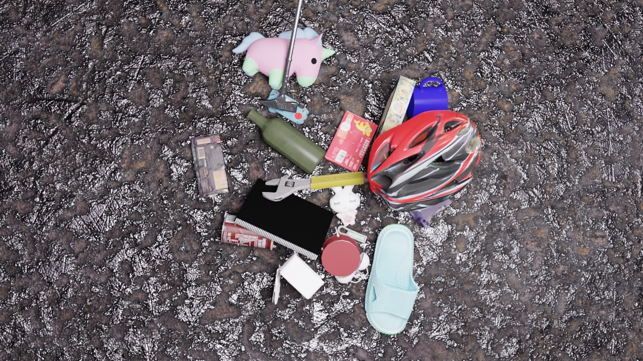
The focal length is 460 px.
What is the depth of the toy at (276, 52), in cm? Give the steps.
Opposite edges: (244, 60), (334, 52)
Real size ≈ 22.2 cm
Size in pixels = √((334 - 244)² + (60 - 52)²) = 90 px
Distance from the camera = focal length × real size / size in pixels = 460 × 22.2 / 90 = 113.5 cm
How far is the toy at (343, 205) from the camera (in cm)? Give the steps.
Opposite edges: (345, 185), (345, 226)
Real size ≈ 9.9 cm
Size in pixels = 226 - 185 = 41 px
Distance from the camera = focal length × real size / size in pixels = 460 × 9.9 / 41 = 111.1 cm
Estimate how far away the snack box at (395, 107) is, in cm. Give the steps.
Opposite edges: (400, 76), (377, 136)
Real size ≈ 15.5 cm
Size in pixels = √((400 - 377)² + (136 - 76)²) = 64 px
Distance from the camera = focal length × real size / size in pixels = 460 × 15.5 / 64 = 111.4 cm
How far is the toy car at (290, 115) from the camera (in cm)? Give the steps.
Opposite edges: (267, 97), (307, 118)
Real size ≈ 10.9 cm
Size in pixels = √((307 - 267)² + (118 - 97)²) = 45 px
Distance from the camera = focal length × real size / size in pixels = 460 × 10.9 / 45 = 111.4 cm
